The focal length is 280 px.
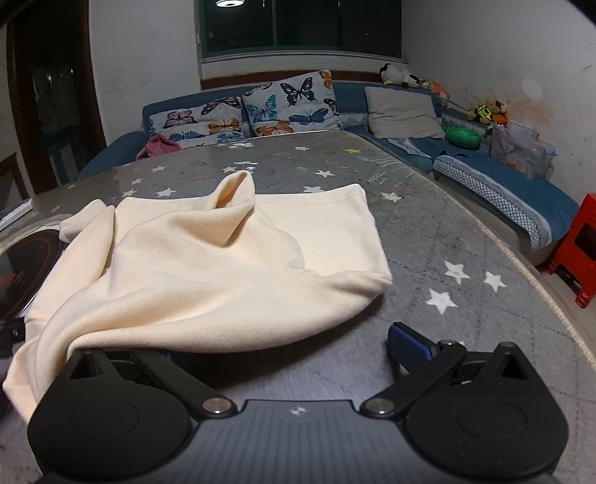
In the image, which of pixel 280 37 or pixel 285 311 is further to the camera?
pixel 280 37

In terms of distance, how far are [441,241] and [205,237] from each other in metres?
0.196

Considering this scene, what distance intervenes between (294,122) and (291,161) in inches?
55.13

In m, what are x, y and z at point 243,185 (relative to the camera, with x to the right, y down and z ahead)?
(-0.047, -0.059, 0.221)

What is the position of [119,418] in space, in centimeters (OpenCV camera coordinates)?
(-4.0, 3.6, 4.4)

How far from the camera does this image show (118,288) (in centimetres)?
10.8

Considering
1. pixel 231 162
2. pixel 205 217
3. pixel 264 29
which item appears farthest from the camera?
pixel 264 29

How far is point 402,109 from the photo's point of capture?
67.26 inches

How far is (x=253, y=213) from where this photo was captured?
19.3 cm

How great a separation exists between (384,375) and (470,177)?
4.593ft

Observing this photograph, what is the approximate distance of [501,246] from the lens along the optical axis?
215 mm

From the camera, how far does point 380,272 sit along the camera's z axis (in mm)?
172

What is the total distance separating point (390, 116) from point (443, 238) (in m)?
1.856

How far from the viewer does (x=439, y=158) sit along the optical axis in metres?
1.352

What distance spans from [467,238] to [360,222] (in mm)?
109

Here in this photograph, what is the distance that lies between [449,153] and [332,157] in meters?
1.373

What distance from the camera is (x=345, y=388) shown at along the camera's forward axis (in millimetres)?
129

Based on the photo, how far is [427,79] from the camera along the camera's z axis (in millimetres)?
2037

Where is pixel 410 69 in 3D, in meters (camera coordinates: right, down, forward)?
(1.154, -1.936, 2.200)

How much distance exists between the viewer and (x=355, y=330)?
15.8 centimetres

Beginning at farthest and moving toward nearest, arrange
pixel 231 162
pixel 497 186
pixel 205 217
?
1. pixel 497 186
2. pixel 231 162
3. pixel 205 217

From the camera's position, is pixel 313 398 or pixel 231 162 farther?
pixel 231 162

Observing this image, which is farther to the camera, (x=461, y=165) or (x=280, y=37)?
(x=280, y=37)
